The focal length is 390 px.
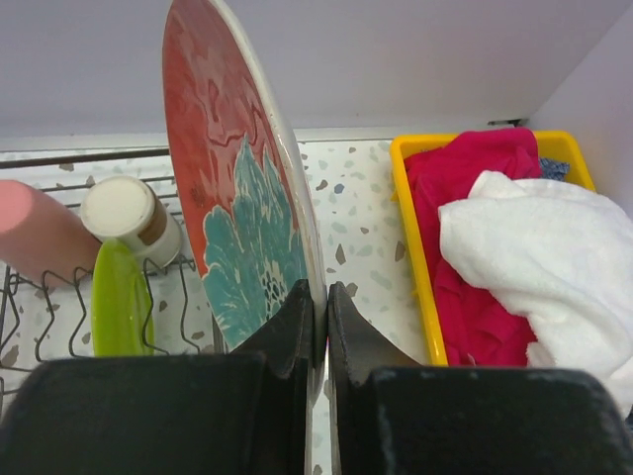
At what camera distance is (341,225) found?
0.490 metres

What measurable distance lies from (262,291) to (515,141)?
425mm

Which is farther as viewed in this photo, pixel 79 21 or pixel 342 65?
pixel 342 65

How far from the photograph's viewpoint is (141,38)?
1.304 feet

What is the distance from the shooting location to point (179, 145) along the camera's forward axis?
0.228 meters

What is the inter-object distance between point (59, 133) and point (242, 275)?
0.453 meters

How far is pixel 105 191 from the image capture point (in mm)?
358

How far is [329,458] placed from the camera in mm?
392

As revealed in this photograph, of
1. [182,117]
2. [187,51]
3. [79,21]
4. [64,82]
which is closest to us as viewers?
[187,51]

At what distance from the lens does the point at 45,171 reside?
1.561 feet

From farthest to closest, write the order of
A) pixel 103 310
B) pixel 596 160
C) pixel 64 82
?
pixel 596 160
pixel 64 82
pixel 103 310

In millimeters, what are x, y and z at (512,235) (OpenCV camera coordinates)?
(180, -8, 369)

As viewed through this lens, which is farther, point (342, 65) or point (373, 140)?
point (373, 140)

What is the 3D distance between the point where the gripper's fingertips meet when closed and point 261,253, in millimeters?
45

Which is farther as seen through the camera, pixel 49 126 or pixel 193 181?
pixel 49 126

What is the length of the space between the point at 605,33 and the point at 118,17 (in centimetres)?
54.6

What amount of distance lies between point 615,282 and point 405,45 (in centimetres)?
33.5

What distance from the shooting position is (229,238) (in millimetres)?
216

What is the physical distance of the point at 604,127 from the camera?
18.64 inches

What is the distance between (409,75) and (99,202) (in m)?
0.385

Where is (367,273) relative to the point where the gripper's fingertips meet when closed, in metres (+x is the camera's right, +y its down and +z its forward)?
(0.053, 0.018, 0.320)

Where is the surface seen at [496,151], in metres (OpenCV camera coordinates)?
(0.217, -0.116, 0.490)

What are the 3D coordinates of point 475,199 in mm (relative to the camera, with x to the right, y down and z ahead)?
(144, -42, 372)

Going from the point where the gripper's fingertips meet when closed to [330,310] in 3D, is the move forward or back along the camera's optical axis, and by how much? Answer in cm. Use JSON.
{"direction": "back", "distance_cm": 3.6}

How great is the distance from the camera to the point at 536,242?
0.372m

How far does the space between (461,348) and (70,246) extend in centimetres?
38.6

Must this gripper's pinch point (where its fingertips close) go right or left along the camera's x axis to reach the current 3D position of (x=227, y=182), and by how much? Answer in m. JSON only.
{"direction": "left", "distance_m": 0.047}
